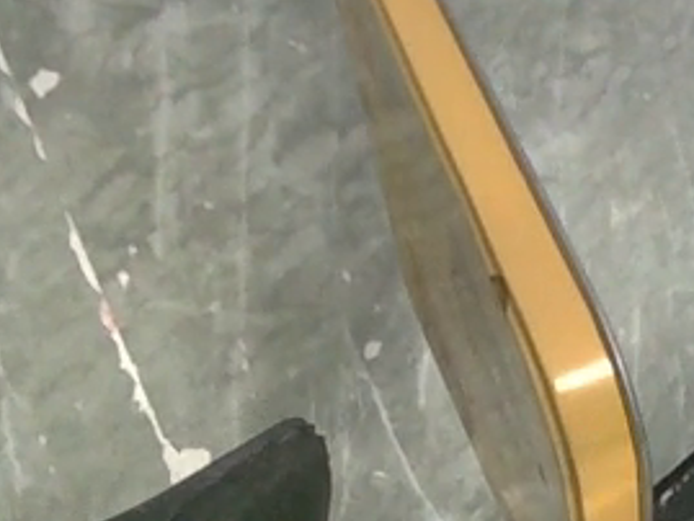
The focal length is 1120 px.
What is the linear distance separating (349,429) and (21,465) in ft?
0.371

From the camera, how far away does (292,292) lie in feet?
1.290

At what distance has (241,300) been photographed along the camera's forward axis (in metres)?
0.382

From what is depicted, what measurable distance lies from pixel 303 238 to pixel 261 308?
0.028m

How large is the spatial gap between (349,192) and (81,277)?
9.9 centimetres

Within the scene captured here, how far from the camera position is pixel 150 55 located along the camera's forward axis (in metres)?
0.362

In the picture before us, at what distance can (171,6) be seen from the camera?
1.203 ft

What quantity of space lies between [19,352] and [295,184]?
10.4 centimetres

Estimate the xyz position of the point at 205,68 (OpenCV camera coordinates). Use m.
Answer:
(-0.042, -0.060, 0.372)

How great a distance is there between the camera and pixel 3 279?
0.338 metres

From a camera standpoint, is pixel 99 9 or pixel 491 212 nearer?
pixel 491 212

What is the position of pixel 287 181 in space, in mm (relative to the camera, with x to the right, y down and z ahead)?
(-18, -26, 391)

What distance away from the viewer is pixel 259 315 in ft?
1.263

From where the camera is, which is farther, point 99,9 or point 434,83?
point 99,9

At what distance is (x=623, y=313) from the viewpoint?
1.626 feet

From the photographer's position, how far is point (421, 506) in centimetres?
42.8

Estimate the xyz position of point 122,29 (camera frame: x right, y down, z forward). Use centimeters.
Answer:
(-6.4, -6.8, 35.7)

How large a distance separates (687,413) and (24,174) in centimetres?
33.0

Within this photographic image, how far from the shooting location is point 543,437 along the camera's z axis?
0.175 meters
